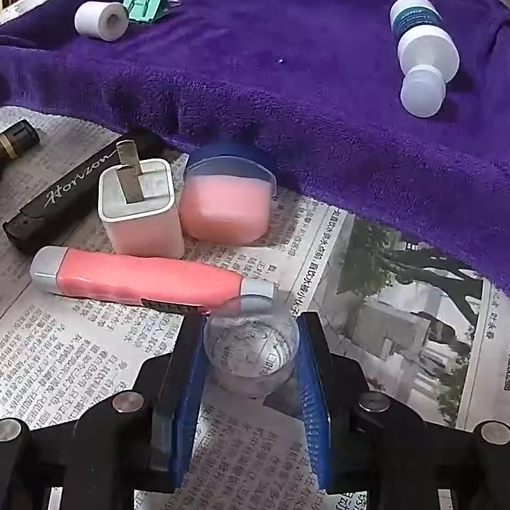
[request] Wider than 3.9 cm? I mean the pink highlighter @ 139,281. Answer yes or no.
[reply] no
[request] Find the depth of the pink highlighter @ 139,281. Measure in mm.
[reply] approx. 128 mm
